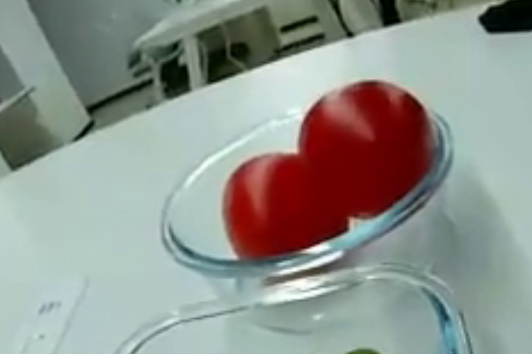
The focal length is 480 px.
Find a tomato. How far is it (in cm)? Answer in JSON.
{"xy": [366, 138], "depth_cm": 20.3}
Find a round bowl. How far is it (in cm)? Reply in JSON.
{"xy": [400, 220], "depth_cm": 19.8}
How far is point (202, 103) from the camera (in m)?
0.673
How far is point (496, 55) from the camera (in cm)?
44.6
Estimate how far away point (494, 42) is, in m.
0.475
